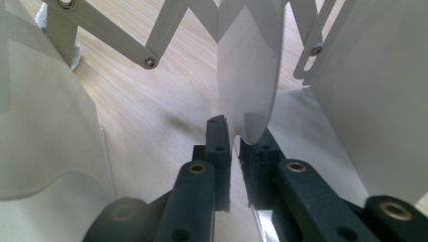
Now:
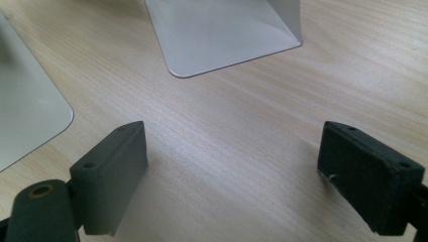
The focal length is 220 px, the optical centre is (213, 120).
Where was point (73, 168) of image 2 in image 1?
on the gripper
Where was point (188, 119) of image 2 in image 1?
out of view
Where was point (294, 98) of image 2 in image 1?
out of view
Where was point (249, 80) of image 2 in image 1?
out of view
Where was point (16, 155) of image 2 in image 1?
out of view
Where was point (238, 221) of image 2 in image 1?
out of view
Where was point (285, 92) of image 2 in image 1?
out of view
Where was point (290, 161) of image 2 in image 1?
out of view
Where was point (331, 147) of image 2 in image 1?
on the gripper
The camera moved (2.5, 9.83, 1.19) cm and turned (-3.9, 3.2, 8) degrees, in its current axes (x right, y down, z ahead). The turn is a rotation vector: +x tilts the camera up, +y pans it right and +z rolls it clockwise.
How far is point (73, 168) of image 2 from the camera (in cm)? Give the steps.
Same point in image 1: it moves with the camera, so can't triangulate
Depth by eye ≈ 5.8 cm
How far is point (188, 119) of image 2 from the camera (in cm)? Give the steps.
Same point in image 1: out of view, so can't triangulate
Depth by eye ≈ 11.6 cm
